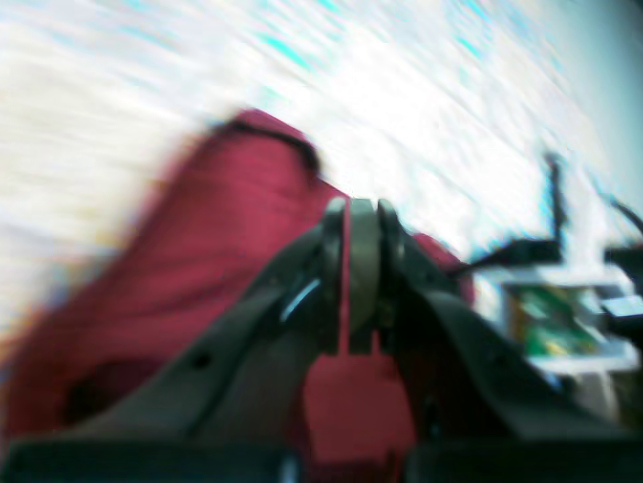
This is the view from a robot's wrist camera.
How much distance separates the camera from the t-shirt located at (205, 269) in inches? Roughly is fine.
Close to 8 inches.

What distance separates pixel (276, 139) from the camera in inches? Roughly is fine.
9 inches from the camera.

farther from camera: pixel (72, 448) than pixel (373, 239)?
no

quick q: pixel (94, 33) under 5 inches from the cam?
no

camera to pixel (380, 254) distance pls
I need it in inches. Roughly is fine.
About 4 inches.

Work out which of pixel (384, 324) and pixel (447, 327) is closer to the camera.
The closer one is pixel (447, 327).

